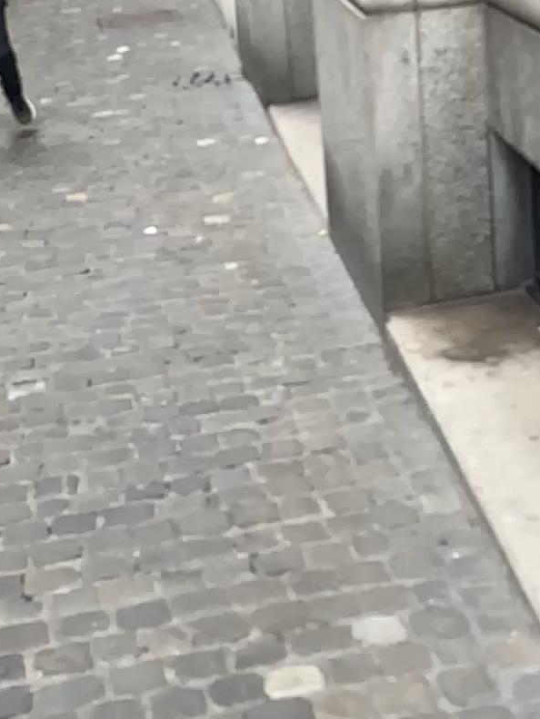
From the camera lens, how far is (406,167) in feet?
12.4

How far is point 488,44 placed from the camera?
3664mm

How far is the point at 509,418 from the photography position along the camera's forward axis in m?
3.30

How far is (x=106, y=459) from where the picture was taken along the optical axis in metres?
3.41

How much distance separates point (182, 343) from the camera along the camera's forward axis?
4.09 m

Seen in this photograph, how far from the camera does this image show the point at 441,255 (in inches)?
154

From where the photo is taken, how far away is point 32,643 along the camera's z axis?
2.70 meters

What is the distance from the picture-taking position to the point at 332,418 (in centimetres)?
350

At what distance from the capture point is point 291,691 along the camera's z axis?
8.19ft
